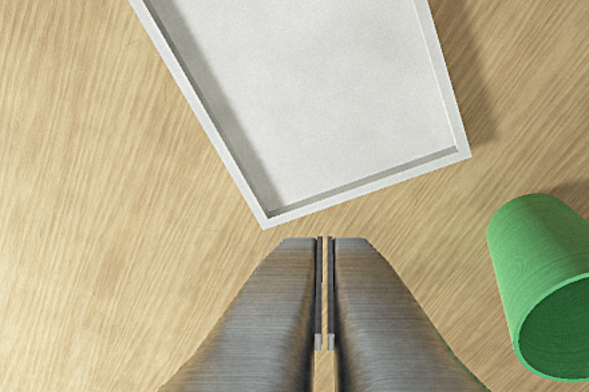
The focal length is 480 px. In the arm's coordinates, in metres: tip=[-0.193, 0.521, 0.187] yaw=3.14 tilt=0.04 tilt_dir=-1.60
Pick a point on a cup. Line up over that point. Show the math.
Cup: pixel (580, 311)
Spot straight below the gripper: (325, 31)
Error right in the image ≈ 0.171 m
Error up in the image ≈ -0.170 m
Image right, in the arm's axes = (cos(yaw), sin(yaw)) = (cos(3.14), sin(3.14)) = (-1.000, 0.002)
Image up, in the arm's axes = (-sin(yaw), cos(yaw)) = (-0.002, -1.000)
Move = error right × image right + error up × image up = 0.171 × (-1.000, 0.002) + (-0.170) × (-0.002, -1.000) = (-0.171, 0.170) m
New position = tip + move = (-0.193, 0.521) + (-0.171, 0.170) = (-0.364, 0.691) m
Length of the move = √((-0.171)² + 0.170²) = 0.241 m
Already lined up (within 0.02 m)? 0.241 ≥ 0.02, so no
